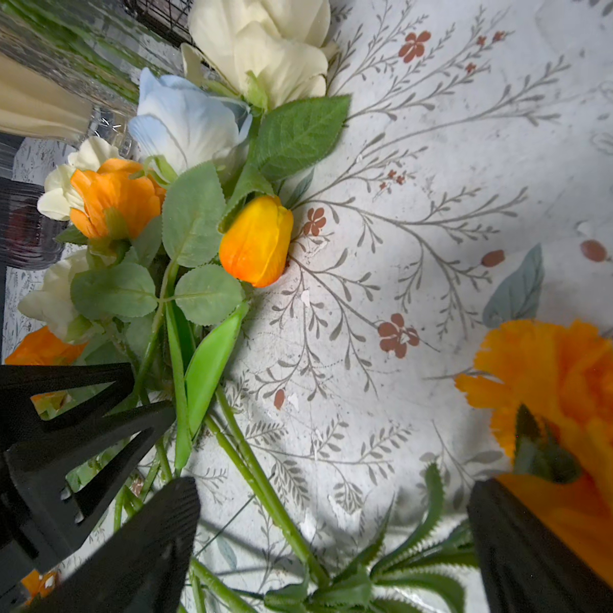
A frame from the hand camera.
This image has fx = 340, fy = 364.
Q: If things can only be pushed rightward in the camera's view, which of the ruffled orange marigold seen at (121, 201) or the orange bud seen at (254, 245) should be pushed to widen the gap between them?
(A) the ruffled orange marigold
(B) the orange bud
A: B
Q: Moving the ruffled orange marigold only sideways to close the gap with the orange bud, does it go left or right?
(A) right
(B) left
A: A
